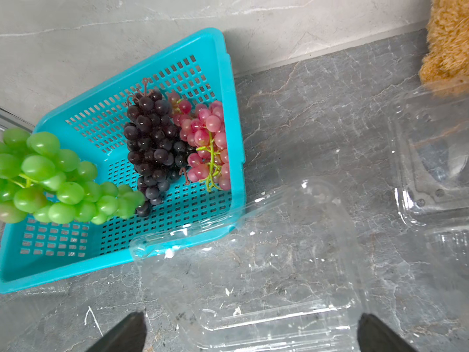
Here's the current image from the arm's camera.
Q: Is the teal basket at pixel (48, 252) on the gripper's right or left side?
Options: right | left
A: left
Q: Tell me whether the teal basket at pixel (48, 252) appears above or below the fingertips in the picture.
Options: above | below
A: above
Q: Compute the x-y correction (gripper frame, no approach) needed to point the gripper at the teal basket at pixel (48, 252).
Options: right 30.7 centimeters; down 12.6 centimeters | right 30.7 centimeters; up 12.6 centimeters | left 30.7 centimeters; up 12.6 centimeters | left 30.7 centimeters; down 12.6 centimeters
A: left 30.7 centimeters; down 12.6 centimeters
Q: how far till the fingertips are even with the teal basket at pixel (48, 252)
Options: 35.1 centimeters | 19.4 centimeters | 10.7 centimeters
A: 19.4 centimeters
